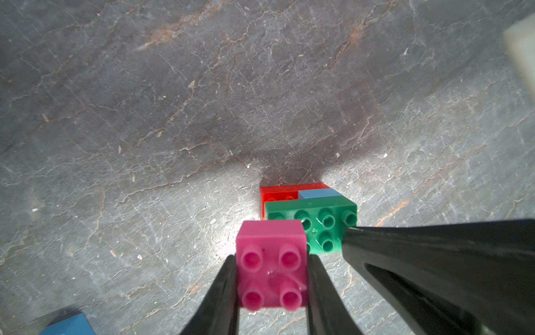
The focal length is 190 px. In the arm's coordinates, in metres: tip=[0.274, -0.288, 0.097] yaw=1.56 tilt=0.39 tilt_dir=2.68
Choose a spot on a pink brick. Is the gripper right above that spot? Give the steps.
Pink brick: pixel (270, 246)
Spot straight below the gripper: (270, 269)
Gap right in the picture ≈ -0.002 m
Gap up in the picture ≈ 0.018 m
Picture right, in the arm's axes = (cos(yaw), sin(yaw)) = (cos(1.56), sin(1.56)) = (0.011, 1.000)
Picture up, in the arm's axes = (-sin(yaw), cos(yaw)) = (-1.000, 0.011)
Move = gap right * picture right + gap up * picture up = -0.002 * (0.011, 1.000) + 0.018 * (-1.000, 0.011) = (-0.018, -0.002) m
New position = tip + move = (0.274, -0.288) + (-0.018, -0.002) = (0.256, -0.290) m
Length of the move = sqrt((-0.018)^2 + (-0.002)^2) = 0.018 m
Lined up (within 0.02 m)? 0.018 < 0.02, so yes
